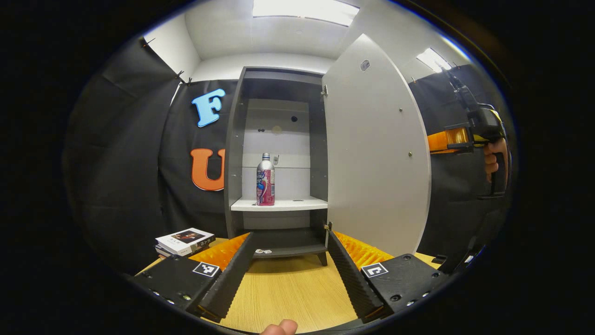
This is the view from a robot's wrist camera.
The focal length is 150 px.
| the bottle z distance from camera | 461 mm. |
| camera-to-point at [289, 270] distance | 478 mm. |
